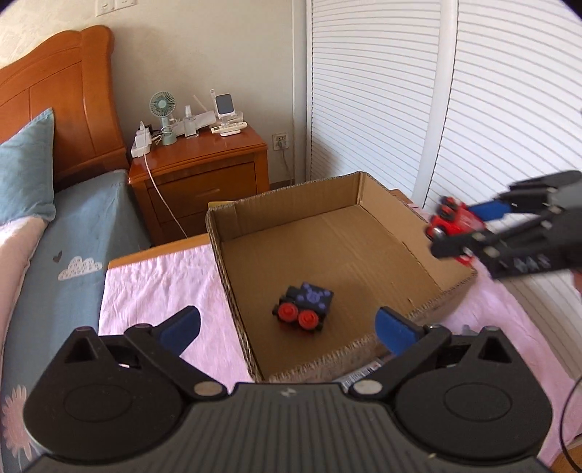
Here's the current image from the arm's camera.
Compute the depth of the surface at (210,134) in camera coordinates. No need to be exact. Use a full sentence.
Seen from the camera, the surface at (210,134) lies at a depth of 96 cm.

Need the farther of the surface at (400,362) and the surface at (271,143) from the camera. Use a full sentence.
Given the surface at (400,362) and the surface at (271,143), the farther one from the lens is the surface at (271,143).

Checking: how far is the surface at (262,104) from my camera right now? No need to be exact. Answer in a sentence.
The camera's distance to the surface at (262,104) comes out to 116 cm.

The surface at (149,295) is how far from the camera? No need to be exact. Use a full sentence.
Along the camera's viewing axis, the surface at (149,295) is 34 cm out.

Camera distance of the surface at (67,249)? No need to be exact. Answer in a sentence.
The camera's distance to the surface at (67,249) comes out to 53 cm.

